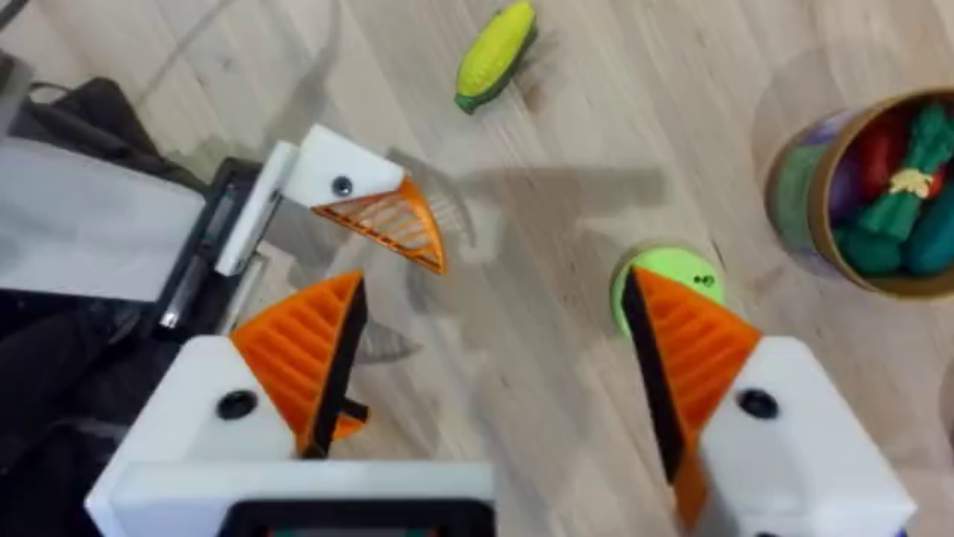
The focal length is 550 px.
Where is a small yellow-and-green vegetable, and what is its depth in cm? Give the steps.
Location: (501, 44)
Edges: (474, 43), (515, 68)
Size in the image = sqrt((515 - 474)^2 + (68 - 43)^2) = 48 px
True size ≈ 3.6 cm
Depth = focal length * true size / size in the image = 550 * 3.6 / 48 = 41.2 cm
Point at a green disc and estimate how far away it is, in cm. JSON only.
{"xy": [674, 261], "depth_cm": 43.9}
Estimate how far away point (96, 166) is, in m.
0.21
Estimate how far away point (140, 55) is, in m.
0.44
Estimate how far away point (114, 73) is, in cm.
44.6
